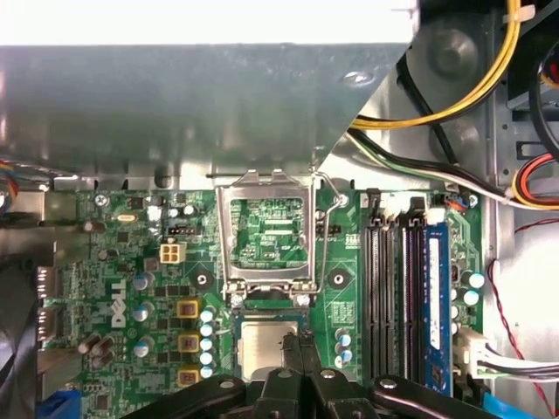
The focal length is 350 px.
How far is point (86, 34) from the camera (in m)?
0.051
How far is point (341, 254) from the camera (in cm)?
19.2
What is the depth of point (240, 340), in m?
0.184
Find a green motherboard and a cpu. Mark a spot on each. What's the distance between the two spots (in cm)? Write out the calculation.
Green motherboard: pixel (130, 262), depth ≈ 19.1 cm
Cpu: pixel (260, 346), depth ≈ 18.3 cm
Difference in the image plane ≈ 8.5 cm
Depth difference = 19.1 - 18.3 = 0.8 cm
Distance = sqrt(difference in the image plane^2 + depth difference^2) = sqrt(8.5^2 + 0.8^2) = 8.5 cm
